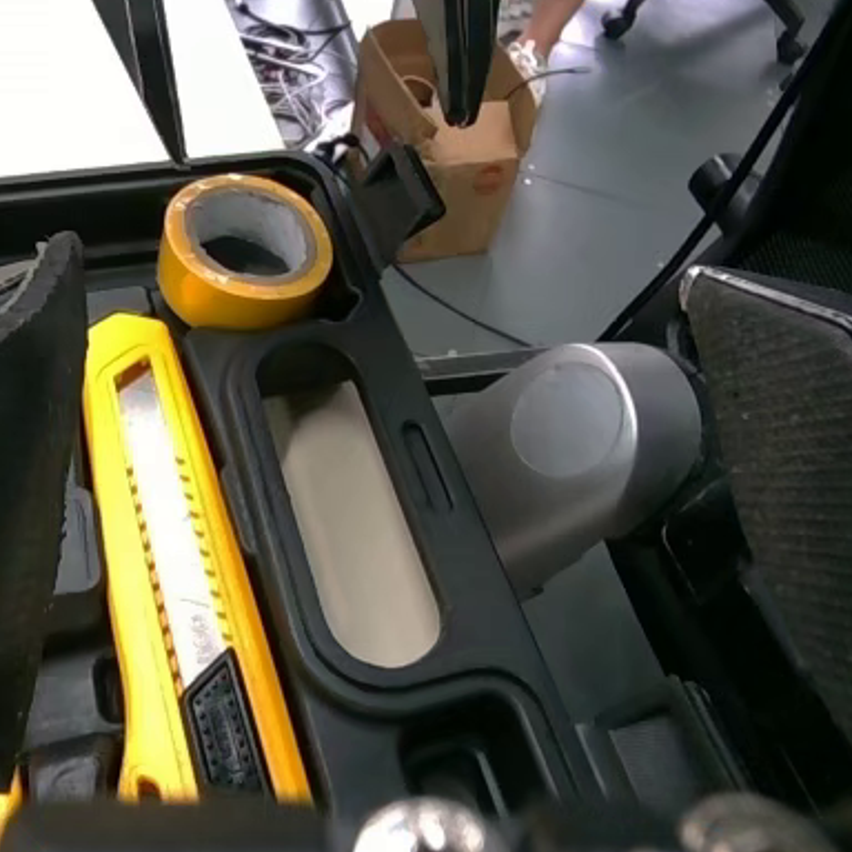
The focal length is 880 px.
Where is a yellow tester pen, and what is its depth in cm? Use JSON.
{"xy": [207, 713], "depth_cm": 17.9}
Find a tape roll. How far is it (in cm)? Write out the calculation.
Pixel: (247, 247)
Endpoints: (162, 243), (332, 262)
Size in pixels = √((332 − 162)² + (262 − 243)²) = 171 px
Physical size ≈ 4.8 cm
Distance from the camera = focal length × physical size / size in pixels = 880 × 4.8 / 171 = 24.7 cm
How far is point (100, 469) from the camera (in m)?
0.212
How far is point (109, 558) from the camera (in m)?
0.198
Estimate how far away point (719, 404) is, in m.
0.095
